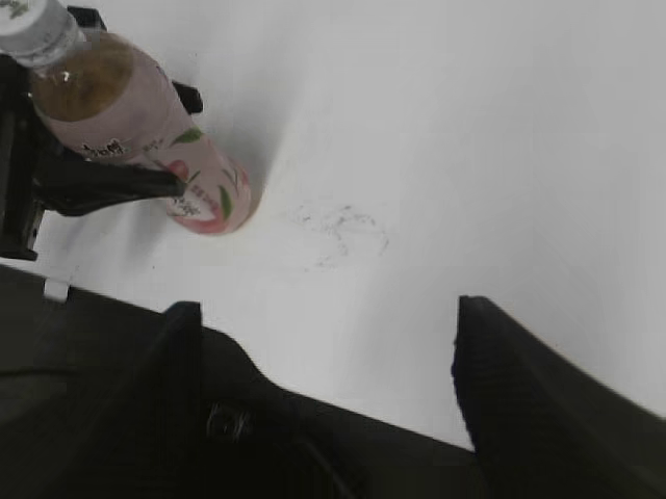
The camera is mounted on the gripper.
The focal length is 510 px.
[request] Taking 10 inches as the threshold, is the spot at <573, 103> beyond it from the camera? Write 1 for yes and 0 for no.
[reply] 1
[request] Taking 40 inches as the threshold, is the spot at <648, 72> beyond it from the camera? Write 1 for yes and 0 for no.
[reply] 0
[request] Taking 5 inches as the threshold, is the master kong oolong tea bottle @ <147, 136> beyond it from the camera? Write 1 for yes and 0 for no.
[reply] 1
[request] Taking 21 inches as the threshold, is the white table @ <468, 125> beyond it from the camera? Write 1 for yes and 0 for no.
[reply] 0
